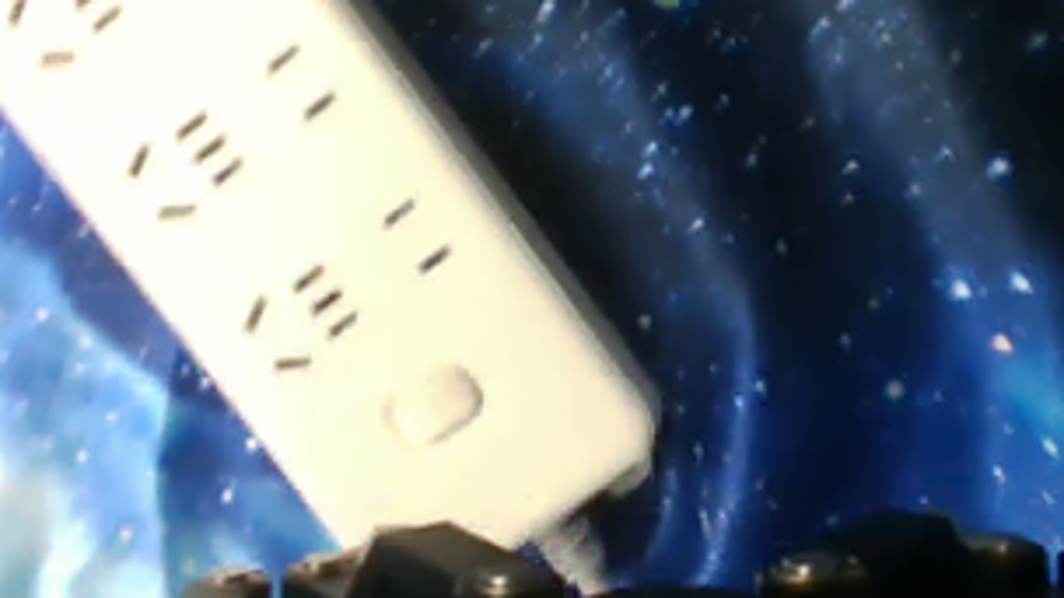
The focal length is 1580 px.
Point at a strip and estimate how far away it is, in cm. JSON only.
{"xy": [190, 75], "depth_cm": 34.4}
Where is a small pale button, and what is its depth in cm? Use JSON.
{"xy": [435, 407], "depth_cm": 34.7}
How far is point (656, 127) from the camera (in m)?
0.37
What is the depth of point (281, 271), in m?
0.35
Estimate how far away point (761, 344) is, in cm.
36.9
